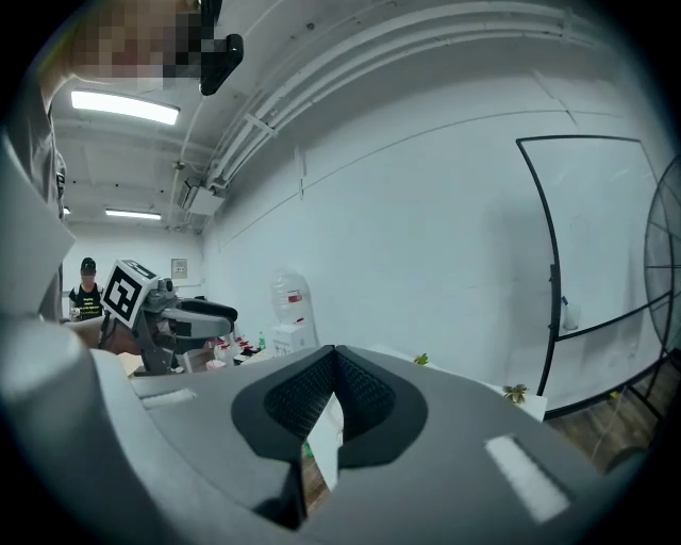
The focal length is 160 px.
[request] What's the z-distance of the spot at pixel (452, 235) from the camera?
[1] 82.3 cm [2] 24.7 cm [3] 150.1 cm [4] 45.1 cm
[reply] [1]
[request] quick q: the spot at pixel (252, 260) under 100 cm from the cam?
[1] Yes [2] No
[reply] [2]
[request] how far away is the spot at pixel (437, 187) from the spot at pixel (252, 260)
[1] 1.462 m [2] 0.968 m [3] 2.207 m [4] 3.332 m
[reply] [3]
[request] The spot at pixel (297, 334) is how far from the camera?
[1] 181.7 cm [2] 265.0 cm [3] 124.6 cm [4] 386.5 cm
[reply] [3]
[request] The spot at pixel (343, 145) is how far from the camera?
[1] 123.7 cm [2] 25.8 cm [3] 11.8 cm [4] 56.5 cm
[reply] [1]
